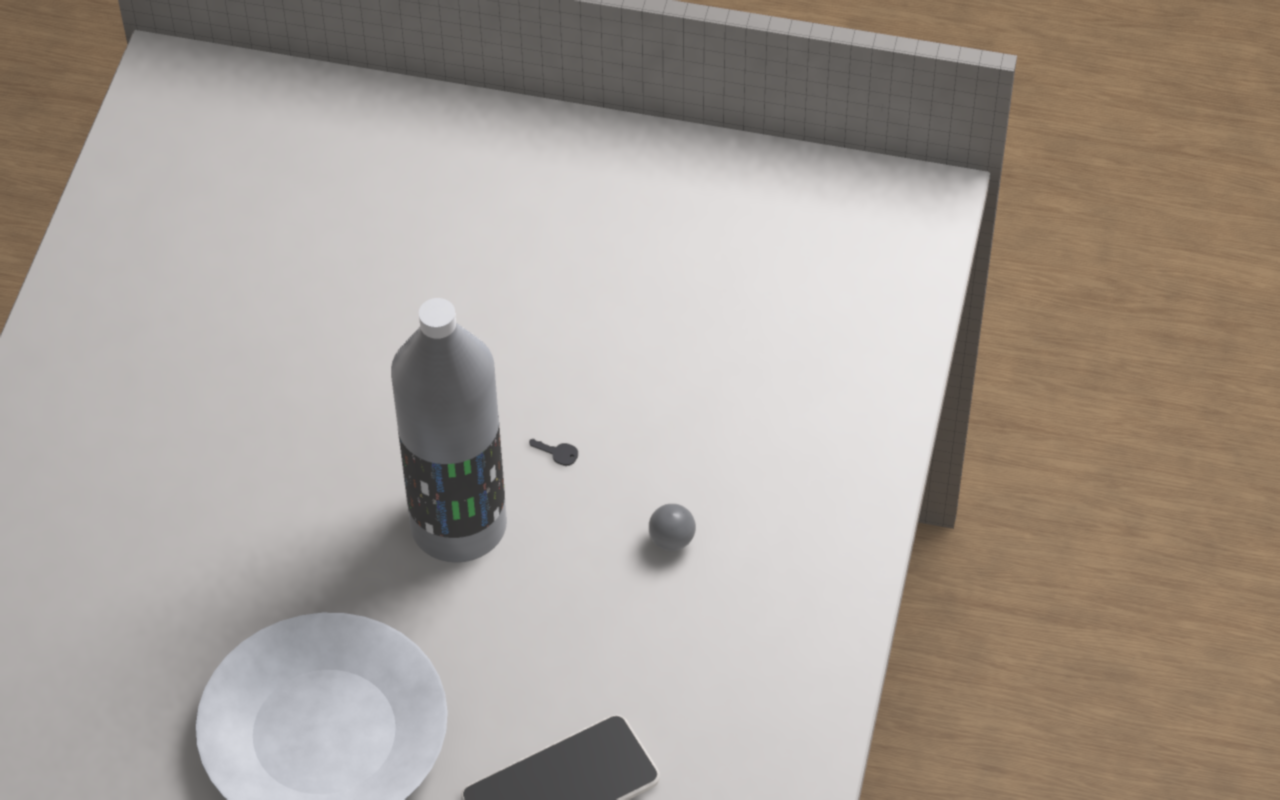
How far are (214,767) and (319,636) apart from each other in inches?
6.15

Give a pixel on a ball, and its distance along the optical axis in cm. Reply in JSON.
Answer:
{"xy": [672, 527], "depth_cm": 274.6}

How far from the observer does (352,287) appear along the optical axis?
2958 millimetres

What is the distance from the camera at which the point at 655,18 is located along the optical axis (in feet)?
9.732

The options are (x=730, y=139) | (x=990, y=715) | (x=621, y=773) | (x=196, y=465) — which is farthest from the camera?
(x=990, y=715)

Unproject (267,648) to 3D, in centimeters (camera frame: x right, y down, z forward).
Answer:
(-32.6, 21.7, 270.1)

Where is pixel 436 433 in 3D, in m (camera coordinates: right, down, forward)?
(-0.172, 0.028, 2.611)

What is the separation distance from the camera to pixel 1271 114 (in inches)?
153.86

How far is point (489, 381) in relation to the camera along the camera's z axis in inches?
102.34

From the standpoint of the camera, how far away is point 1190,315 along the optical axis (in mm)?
3721

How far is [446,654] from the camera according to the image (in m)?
2.716

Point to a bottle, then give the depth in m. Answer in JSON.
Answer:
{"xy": [449, 437], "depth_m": 2.616}

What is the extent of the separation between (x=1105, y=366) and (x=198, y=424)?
4.141 ft

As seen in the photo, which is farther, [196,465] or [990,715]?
[990,715]

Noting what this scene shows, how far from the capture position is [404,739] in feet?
8.720

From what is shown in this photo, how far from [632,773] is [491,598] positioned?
8.73 inches

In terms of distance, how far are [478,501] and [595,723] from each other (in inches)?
8.67

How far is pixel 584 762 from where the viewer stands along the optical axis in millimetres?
2642

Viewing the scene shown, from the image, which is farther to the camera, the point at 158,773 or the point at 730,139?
the point at 730,139
